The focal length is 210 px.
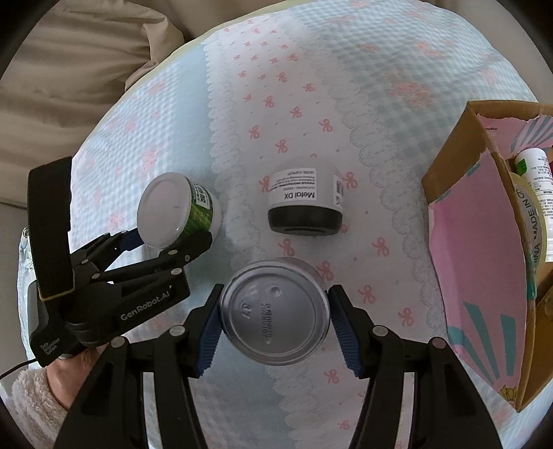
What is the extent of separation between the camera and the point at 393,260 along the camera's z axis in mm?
149

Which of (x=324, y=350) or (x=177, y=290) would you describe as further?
(x=324, y=350)

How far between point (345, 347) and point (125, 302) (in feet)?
0.363

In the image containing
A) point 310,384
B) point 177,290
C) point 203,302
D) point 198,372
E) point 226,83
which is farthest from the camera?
point 226,83

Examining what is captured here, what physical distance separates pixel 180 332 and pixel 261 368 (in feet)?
0.418

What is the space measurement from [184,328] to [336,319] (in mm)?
69

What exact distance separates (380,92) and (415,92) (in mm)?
43

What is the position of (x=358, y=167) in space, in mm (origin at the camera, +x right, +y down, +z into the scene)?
(70, -59, 167)

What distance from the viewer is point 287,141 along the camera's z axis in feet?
0.627

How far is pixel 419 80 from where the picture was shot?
0.150 metres

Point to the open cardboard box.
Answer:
(456,166)

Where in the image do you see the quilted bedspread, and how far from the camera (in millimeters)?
(304,86), 194 millimeters

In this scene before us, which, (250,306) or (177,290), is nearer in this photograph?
(250,306)

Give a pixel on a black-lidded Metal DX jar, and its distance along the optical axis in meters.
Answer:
(306, 204), 0.131 meters

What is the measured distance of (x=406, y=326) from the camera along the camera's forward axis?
5.35 inches

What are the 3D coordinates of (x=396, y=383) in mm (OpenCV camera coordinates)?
(36, 45, 45)

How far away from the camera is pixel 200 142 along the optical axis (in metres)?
0.226

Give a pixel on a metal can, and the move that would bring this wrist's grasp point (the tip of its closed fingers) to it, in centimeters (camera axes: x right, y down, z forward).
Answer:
(275, 311), offset (-0.2, -0.1, -3.4)

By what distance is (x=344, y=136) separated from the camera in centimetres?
17.4

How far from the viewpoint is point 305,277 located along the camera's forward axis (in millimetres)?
94

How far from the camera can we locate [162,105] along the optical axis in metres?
0.273
